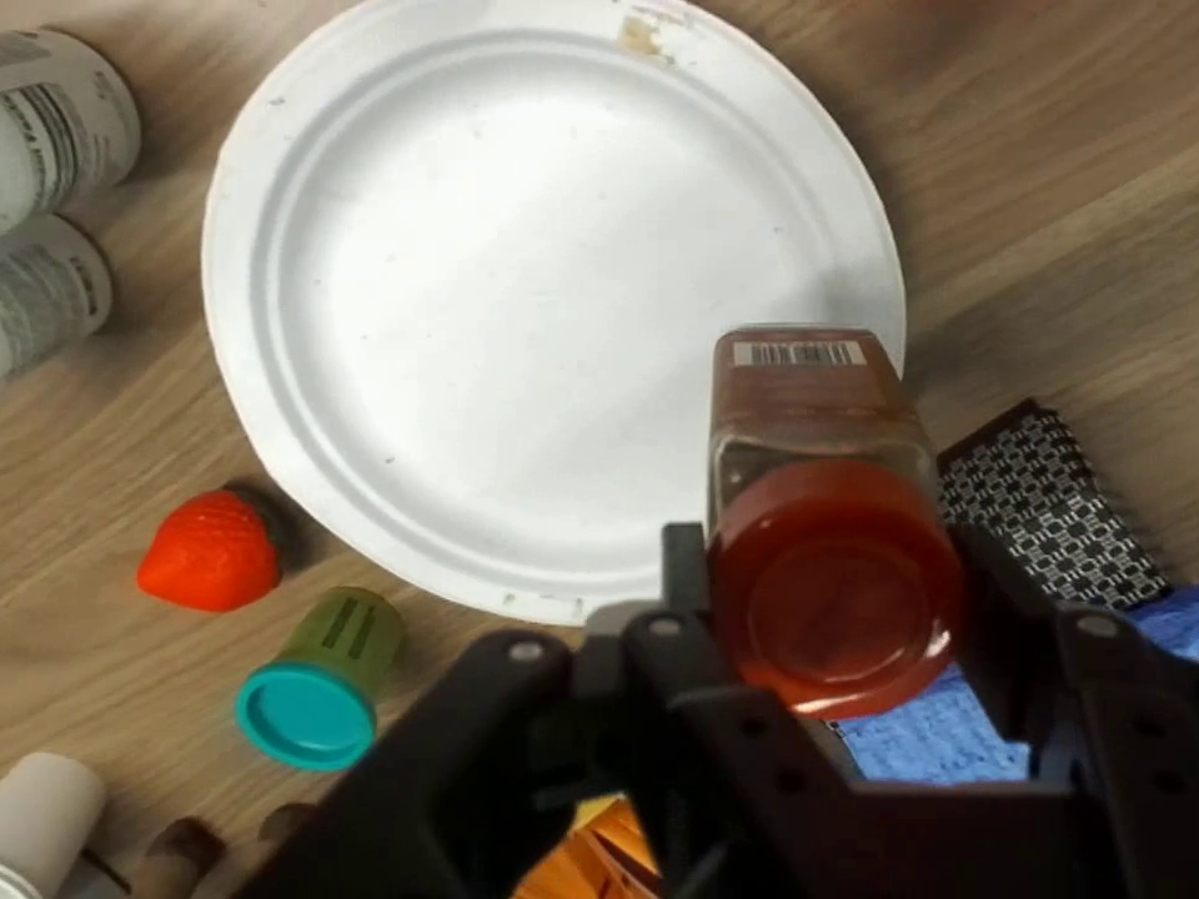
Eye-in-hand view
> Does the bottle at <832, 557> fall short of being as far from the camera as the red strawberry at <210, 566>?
yes
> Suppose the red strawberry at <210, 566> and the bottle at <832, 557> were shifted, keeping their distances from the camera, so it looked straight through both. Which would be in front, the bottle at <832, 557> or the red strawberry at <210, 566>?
the bottle
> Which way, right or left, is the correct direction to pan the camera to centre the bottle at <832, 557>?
right
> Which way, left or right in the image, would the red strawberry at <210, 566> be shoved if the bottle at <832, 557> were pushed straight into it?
left
